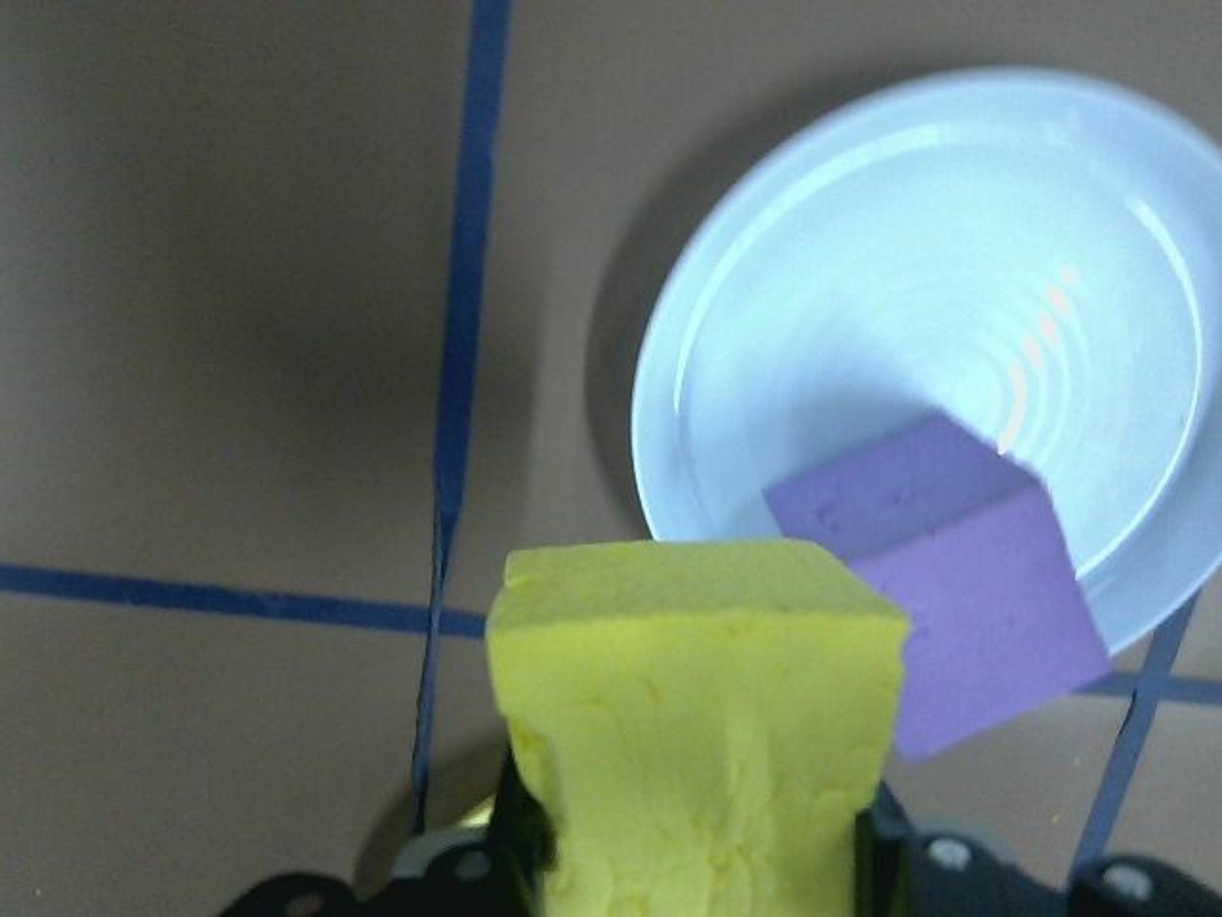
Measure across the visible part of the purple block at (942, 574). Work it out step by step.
True size ≈ 8.3 cm
Edges: (879, 437), (1008, 717)
Size in the image = √((1008 - 879)² + (717 - 437)²) = 308 px
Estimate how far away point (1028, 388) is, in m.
0.26
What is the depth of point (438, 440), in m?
0.26
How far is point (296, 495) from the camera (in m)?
0.27
